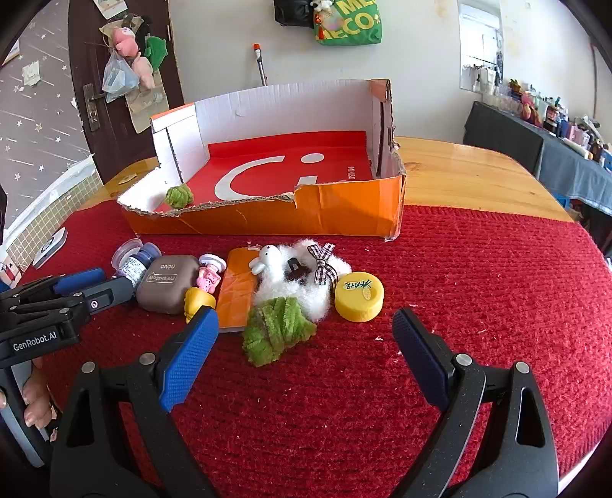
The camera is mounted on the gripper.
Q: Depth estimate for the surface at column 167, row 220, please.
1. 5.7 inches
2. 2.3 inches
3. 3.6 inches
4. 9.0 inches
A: 4
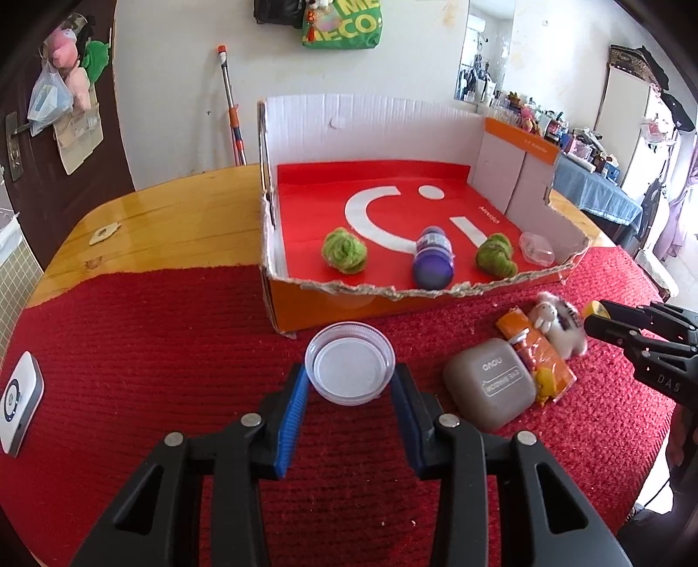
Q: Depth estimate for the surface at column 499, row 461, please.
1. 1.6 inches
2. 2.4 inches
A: 2
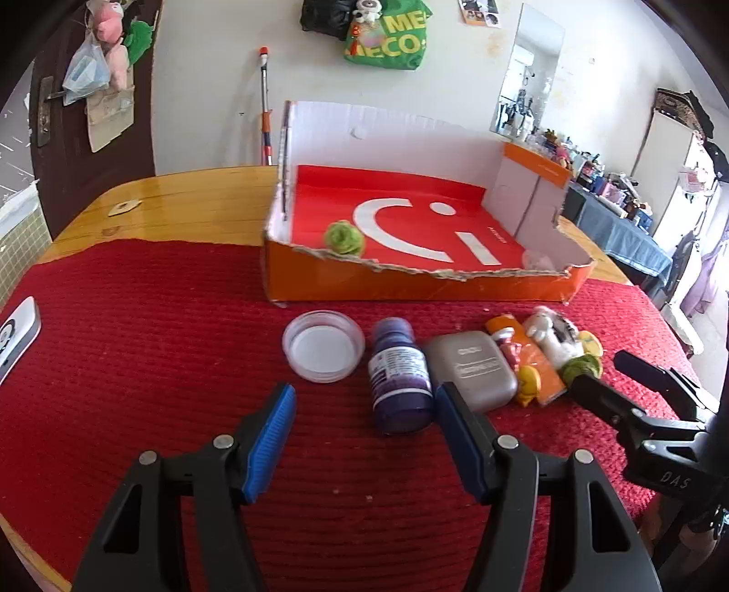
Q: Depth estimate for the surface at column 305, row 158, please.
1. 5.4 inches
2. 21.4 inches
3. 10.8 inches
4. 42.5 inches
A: 3
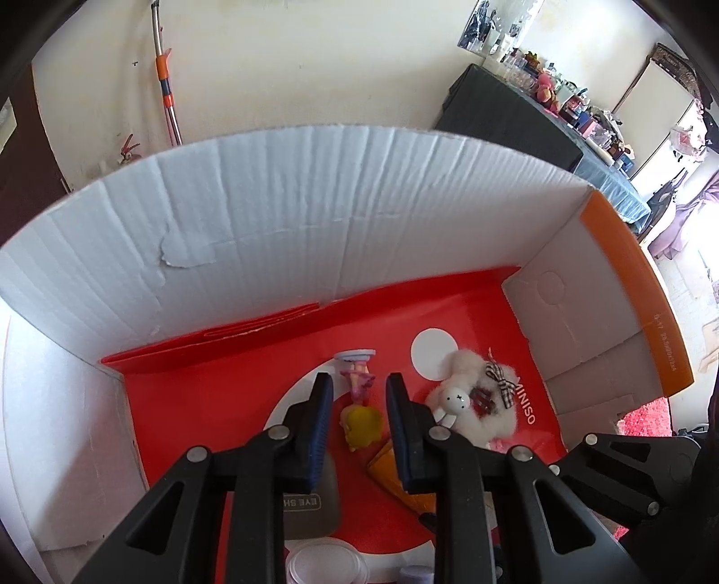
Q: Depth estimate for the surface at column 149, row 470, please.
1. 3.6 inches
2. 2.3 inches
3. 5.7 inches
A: 1
